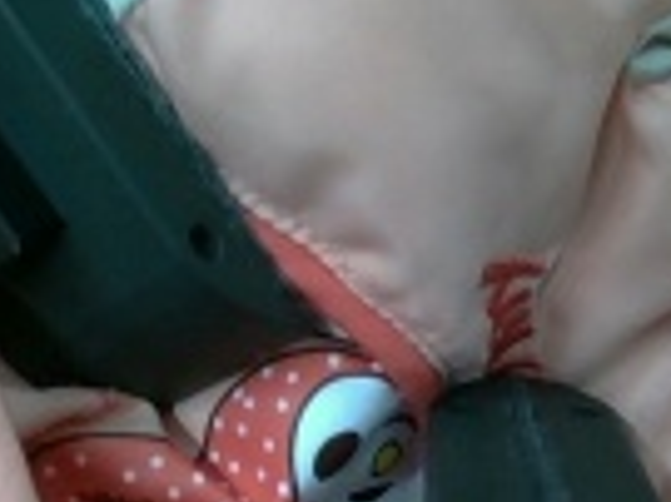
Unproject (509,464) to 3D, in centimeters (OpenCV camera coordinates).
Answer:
(1.4, 1.7, 8.4)

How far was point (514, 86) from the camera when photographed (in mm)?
98

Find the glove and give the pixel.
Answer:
(400, 91)

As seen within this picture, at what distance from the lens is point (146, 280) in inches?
3.44

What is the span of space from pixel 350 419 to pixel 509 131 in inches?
1.30

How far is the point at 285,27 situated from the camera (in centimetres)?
9.8

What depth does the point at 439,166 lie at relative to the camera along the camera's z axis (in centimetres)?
10.3

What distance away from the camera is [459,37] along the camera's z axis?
0.314 feet

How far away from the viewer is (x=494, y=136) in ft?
0.330

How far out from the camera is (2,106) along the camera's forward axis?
0.082 m

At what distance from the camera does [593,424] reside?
3.49 inches

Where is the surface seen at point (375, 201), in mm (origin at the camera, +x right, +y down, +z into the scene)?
(4, -5, 105)
